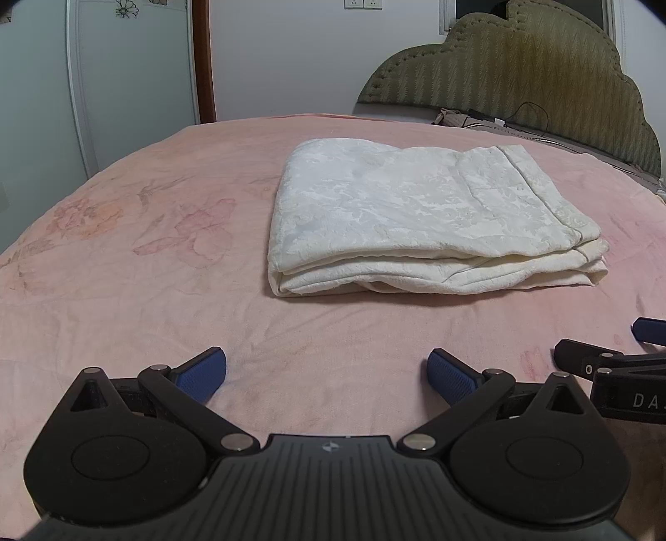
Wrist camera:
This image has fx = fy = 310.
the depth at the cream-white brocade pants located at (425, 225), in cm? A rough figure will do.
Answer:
Roughly 18 centimeters from the viewpoint.
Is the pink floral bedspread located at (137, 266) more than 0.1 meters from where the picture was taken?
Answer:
yes
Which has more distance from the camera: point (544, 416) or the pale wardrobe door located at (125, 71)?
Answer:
The pale wardrobe door located at (125, 71) is further away.
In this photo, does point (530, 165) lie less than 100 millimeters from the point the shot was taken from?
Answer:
no
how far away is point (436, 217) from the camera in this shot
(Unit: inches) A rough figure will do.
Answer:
Point (436, 217) sits about 8 inches away.
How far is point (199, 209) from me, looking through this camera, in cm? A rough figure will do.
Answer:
I'd estimate 26 centimeters.
